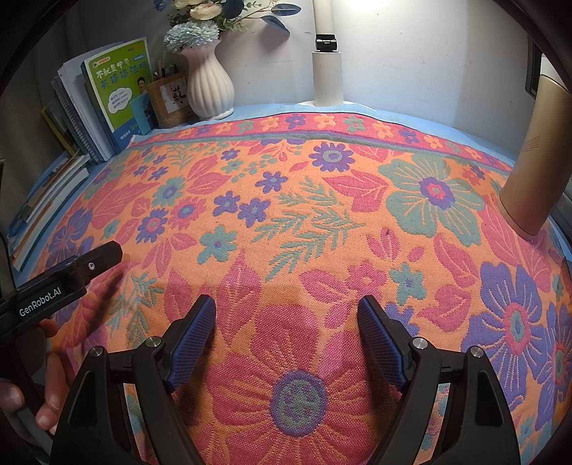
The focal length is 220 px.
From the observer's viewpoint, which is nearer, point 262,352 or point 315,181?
point 262,352

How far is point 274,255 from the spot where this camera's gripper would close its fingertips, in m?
0.033

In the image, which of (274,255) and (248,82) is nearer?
(274,255)

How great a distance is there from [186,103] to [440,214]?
0.514 metres

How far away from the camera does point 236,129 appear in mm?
285

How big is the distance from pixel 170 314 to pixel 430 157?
0.985 ft

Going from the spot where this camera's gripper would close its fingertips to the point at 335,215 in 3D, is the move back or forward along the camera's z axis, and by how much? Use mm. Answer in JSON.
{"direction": "forward", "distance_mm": 38}

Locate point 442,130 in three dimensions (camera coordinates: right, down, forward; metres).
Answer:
(0.293, -0.198, 0.290)

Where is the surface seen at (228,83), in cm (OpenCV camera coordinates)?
(-10.5, -29.5, 33.3)

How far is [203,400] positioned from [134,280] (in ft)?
0.362

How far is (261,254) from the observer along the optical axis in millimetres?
151

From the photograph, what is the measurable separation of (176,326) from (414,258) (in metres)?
0.149

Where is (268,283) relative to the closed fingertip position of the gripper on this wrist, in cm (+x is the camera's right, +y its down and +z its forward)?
(-1.1, -0.8, 0.7)

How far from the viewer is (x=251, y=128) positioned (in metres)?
0.278

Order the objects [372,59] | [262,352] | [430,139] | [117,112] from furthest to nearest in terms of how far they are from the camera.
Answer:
[117,112], [372,59], [430,139], [262,352]

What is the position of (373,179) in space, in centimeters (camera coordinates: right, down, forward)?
(8.5, -5.6, 19.2)

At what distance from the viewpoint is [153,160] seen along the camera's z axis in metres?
0.275

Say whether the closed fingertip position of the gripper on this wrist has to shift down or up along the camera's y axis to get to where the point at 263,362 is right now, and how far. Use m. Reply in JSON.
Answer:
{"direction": "down", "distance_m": 0.030}

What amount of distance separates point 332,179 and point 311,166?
0.100 ft

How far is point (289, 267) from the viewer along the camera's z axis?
0.467 ft

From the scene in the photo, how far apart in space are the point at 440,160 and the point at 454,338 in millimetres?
206

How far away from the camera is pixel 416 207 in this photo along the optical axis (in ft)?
0.534

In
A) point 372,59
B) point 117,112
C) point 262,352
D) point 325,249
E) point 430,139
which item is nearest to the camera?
point 262,352

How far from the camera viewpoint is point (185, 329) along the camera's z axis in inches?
3.21

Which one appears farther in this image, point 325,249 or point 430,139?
point 430,139

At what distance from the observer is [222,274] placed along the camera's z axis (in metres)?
0.144

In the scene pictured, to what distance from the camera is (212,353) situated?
10.9 cm
